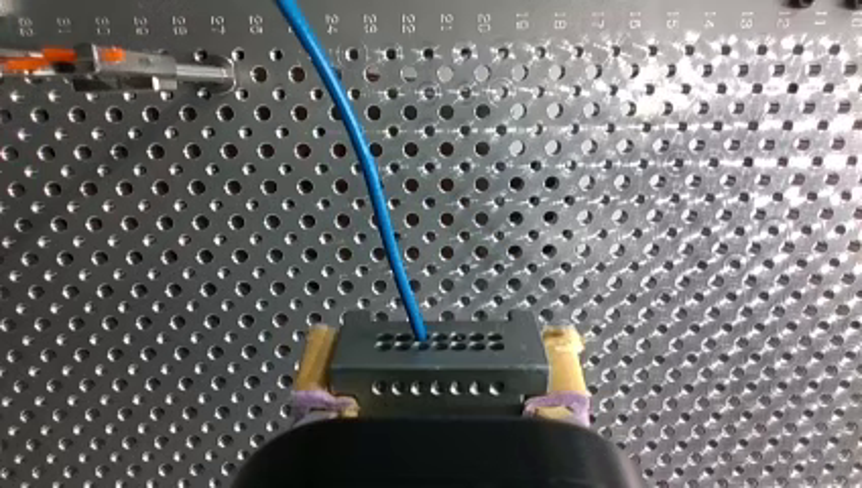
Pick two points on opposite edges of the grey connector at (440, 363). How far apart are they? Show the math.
True size ≈ 4.1 cm
Edge pixels: (328, 363), (547, 363)
Apparent size = 547 − 328 = 219 px
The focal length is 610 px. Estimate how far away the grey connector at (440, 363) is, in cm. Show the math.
Depth = focal length × true size / apparent size = 610 × 4.1 / 219 = 11.4 cm
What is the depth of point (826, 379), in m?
0.386
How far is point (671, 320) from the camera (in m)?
0.373
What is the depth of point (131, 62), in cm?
18.7
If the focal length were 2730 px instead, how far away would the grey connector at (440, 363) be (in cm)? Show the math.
Depth = focal length × true size / apparent size = 2730 × 4.1 / 219 = 51.1 cm
